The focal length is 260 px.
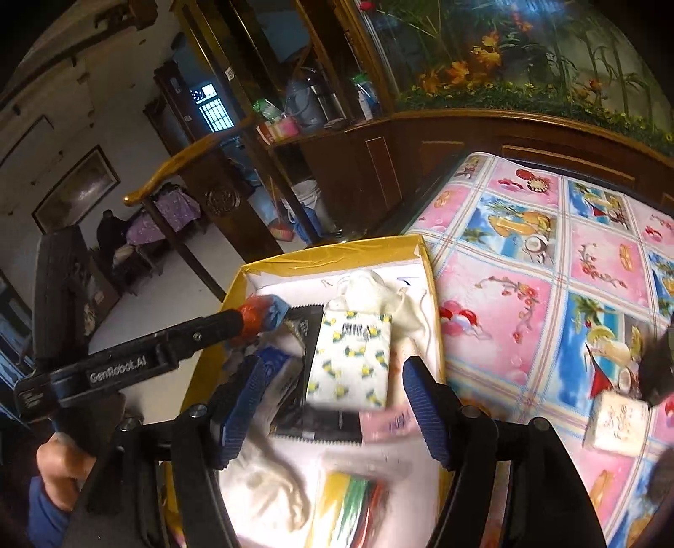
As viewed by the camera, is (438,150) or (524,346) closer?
(524,346)

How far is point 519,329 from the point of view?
0.642 feet

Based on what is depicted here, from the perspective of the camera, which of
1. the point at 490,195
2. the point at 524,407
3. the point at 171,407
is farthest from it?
the point at 171,407

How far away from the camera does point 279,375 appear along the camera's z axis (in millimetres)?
223

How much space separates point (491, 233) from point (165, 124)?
4.950 metres

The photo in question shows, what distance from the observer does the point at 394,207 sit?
43.0 centimetres

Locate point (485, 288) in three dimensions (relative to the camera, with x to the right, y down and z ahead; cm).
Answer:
(16.2, -0.2, 24.0)

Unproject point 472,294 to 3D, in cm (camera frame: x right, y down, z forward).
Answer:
(14.6, 0.4, 24.2)

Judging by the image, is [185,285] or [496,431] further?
[185,285]

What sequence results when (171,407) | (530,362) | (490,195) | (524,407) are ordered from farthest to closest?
(171,407) > (490,195) > (530,362) > (524,407)

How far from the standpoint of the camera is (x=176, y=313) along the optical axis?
2066 mm

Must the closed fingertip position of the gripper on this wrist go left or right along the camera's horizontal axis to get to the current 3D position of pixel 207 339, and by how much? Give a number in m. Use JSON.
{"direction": "left", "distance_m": 0.079}

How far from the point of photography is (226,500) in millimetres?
153

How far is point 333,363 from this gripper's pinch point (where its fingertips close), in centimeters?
4.7

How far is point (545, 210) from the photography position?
0.903 ft

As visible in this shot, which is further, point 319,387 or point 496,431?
point 319,387

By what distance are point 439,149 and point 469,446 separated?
1349 mm

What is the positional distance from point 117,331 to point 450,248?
143.22 inches

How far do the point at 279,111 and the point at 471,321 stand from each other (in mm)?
1903

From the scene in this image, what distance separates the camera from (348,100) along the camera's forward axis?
115.0 cm

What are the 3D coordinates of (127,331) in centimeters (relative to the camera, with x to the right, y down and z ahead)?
(-238.5, 47.5, 227.8)

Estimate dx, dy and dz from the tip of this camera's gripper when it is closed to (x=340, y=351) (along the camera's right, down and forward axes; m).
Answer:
(0.004, 0.006, 0.049)

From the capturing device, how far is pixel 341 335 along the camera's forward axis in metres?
0.186

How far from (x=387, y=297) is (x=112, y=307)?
4444 mm

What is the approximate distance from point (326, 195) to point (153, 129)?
4290mm

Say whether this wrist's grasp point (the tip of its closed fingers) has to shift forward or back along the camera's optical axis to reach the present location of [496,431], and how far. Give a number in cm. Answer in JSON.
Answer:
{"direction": "back", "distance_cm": 6.9}

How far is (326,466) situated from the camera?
0.574 feet
